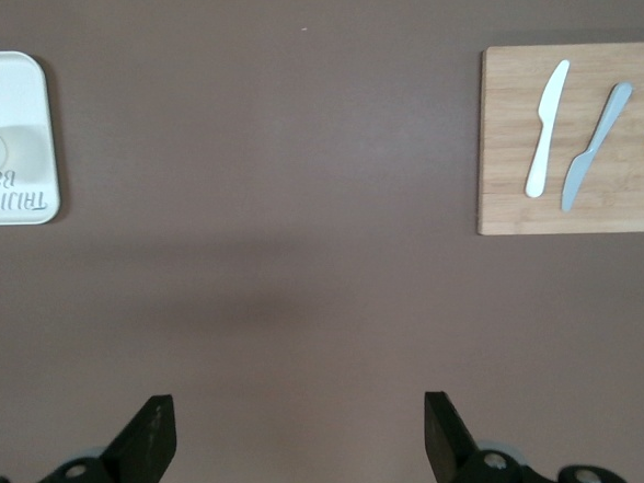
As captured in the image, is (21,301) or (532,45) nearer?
(532,45)

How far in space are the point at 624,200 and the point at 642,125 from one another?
98mm

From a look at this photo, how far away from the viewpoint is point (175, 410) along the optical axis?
61.9 cm

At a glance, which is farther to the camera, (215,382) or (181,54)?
(215,382)

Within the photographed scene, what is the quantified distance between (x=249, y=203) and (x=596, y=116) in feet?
1.522

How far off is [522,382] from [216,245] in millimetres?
478

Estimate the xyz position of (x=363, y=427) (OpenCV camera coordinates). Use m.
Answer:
(0.060, 0.273, 0.617)

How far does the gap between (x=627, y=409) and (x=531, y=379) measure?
0.492 feet

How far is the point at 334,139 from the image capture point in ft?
1.836

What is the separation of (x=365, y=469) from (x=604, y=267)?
0.448 meters

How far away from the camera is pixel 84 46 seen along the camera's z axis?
55.0 cm

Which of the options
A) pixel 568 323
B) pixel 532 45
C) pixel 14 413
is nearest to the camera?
pixel 532 45

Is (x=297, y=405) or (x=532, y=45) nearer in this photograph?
(x=532, y=45)

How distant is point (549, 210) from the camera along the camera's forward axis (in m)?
0.554

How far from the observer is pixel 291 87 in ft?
1.810

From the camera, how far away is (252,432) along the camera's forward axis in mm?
622

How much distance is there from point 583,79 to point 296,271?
444 mm

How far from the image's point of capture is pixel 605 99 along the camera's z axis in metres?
0.532

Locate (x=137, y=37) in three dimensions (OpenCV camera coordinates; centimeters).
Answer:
(-23.8, -26.3, 54.7)

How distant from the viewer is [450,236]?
57.4cm

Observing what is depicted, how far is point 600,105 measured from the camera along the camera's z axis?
533 mm

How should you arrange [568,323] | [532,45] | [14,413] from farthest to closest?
1. [14,413]
2. [568,323]
3. [532,45]

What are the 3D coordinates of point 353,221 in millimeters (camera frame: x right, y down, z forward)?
(42, -27, 574)
